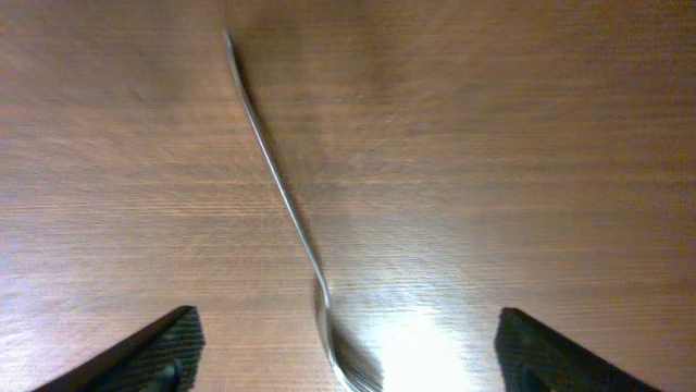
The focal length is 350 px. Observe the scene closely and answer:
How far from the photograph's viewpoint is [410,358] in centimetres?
18.8

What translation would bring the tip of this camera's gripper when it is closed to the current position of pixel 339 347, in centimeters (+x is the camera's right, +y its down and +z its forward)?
(-0.2, 4.6, 9.0)

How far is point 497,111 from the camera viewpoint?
15.9 centimetres

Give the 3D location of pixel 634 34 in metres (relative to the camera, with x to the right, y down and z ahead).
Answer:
(0.127, -0.070, 0.154)

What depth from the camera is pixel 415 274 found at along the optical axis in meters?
0.18

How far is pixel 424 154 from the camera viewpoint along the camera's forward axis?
162mm

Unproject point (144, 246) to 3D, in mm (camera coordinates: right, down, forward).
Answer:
(-96, 25, 168)

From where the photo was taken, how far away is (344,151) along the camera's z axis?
0.16m

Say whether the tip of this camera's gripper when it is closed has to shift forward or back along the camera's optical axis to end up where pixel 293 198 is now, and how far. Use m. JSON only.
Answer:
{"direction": "forward", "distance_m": 0.070}

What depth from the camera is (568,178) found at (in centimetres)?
16.8

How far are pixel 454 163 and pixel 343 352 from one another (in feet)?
0.37

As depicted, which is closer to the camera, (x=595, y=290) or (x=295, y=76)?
(x=295, y=76)

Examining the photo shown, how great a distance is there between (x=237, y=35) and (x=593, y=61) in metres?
0.16

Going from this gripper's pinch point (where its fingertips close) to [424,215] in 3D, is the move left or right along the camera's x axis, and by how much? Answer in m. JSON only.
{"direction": "right", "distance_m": 0.038}

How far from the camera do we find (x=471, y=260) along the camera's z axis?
0.577ft

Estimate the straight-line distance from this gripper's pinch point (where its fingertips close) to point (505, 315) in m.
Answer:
0.04

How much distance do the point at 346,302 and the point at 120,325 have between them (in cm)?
11.5

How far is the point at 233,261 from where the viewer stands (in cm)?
17.1

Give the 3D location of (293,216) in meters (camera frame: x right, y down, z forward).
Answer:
(-0.024, 0.010, 0.166)

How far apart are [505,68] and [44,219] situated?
0.22 meters

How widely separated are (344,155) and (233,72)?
0.06 meters

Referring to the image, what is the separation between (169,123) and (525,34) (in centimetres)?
16.1

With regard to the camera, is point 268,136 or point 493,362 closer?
point 268,136

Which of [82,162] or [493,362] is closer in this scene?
[82,162]

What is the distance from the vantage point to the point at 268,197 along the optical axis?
0.540 feet
